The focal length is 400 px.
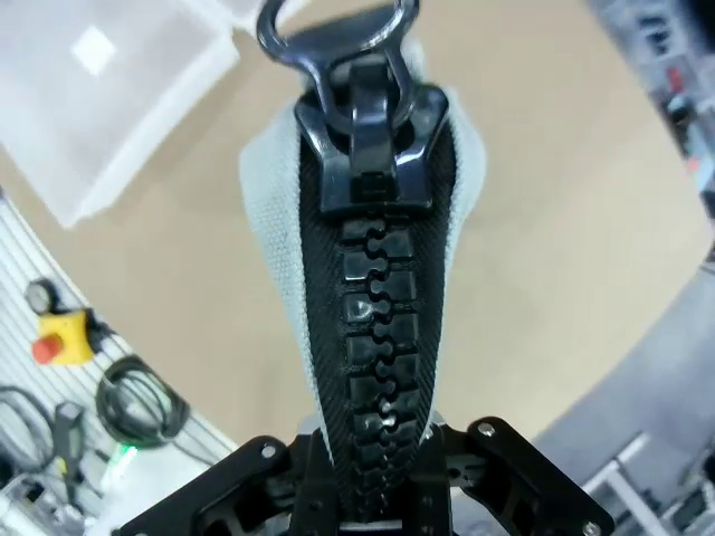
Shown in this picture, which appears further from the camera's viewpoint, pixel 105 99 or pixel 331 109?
pixel 105 99

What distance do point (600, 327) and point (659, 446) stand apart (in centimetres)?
192.1

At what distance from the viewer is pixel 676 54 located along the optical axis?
1.040 m

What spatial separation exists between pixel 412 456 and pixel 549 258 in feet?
1.130

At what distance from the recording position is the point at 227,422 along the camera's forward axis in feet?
1.327

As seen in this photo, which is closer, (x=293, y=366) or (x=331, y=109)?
(x=331, y=109)

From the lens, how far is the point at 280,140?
0.278 ft

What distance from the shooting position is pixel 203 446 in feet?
1.840

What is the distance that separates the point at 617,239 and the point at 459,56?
24.7cm

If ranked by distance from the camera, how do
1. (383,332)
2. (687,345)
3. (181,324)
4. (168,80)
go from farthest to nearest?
(687,345)
(181,324)
(168,80)
(383,332)

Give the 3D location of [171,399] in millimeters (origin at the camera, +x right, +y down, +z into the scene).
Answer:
(-262, 173, 511)

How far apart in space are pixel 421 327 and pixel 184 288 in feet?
1.120

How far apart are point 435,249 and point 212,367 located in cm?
36.2

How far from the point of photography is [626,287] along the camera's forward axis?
38.2 centimetres

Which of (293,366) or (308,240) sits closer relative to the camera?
(308,240)

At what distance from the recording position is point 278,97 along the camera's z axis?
330 mm

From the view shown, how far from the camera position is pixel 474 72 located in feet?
1.075

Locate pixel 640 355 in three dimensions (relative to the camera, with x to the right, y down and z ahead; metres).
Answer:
(1.195, 0.338, 1.404)

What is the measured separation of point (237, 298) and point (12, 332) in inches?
19.90

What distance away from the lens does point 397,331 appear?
0.077m

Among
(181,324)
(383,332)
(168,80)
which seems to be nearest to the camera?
(383,332)

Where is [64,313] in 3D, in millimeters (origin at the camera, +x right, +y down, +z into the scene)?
(-453, 58, 510)

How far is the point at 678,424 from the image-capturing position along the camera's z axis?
152.7cm
